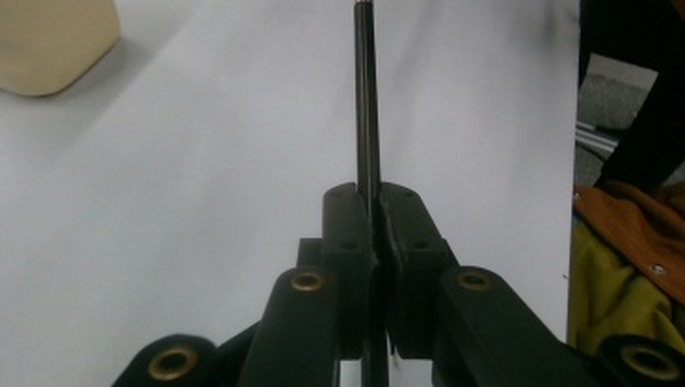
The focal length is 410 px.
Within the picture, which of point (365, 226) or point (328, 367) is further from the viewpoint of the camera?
point (365, 226)

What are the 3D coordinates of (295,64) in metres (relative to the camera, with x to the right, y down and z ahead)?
(-0.033, -0.091, 0.281)

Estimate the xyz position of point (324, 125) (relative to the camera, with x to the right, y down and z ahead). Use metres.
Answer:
(-0.011, -0.043, 0.253)

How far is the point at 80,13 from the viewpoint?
22.0cm

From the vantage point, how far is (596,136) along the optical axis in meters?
1.29

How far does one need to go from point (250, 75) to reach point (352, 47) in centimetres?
8.3

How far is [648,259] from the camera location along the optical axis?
284mm

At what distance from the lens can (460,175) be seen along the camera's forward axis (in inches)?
9.78

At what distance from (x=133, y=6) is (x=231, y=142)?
0.15 metres

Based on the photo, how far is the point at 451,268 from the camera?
3.01 inches

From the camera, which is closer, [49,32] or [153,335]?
[153,335]

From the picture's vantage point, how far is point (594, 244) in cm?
30.6

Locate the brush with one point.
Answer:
(363, 108)

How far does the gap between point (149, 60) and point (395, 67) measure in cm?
16.9

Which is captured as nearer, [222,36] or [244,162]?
[244,162]

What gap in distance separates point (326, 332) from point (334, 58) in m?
0.26

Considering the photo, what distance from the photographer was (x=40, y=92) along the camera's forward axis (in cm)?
22.1

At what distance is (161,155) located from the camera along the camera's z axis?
0.728ft

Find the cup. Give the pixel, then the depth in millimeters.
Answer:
[23, 25], 192 millimeters
